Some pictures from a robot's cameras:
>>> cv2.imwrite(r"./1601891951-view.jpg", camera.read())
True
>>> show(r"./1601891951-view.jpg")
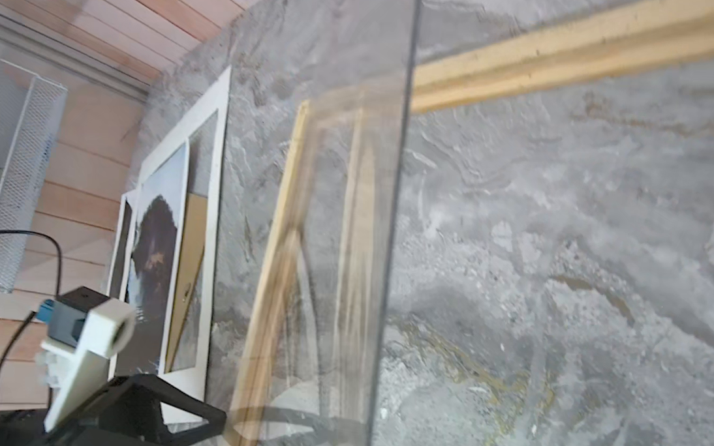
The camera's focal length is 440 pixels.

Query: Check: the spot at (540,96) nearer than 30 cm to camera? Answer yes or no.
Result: yes
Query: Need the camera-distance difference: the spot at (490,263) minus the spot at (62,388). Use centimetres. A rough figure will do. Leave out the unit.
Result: -6
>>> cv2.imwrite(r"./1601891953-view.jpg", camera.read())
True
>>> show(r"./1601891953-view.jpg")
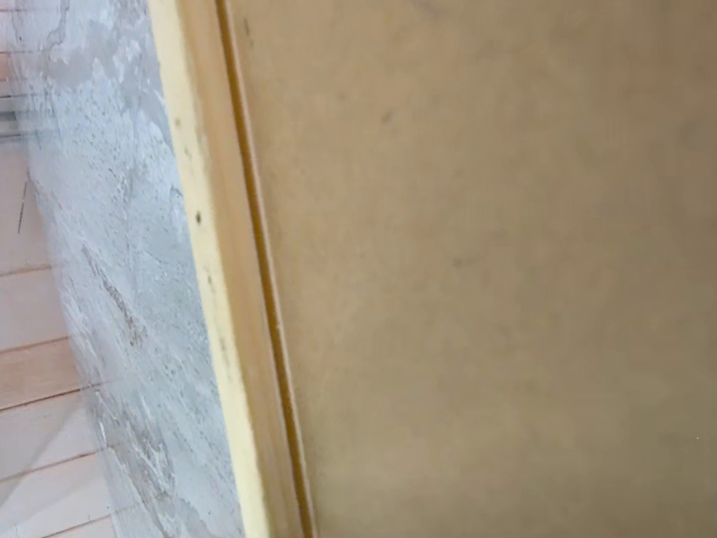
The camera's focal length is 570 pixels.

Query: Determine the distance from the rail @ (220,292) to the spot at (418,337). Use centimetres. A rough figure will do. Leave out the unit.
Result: 4
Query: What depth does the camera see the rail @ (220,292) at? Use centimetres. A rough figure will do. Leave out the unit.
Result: 10
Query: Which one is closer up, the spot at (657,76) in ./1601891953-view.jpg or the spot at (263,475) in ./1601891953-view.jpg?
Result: spot at (657,76) in ./1601891953-view.jpg
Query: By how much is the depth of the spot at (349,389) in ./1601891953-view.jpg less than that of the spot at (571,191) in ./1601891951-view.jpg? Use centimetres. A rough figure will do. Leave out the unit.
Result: 12
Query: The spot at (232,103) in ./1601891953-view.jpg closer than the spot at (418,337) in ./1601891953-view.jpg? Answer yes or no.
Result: no
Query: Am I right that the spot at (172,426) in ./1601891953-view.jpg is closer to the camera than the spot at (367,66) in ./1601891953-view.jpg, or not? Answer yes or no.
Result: no
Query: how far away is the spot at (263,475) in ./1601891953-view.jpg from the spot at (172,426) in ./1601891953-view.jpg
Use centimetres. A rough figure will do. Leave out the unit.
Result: 14
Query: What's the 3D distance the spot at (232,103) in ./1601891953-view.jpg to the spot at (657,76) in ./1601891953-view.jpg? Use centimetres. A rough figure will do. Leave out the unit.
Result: 7
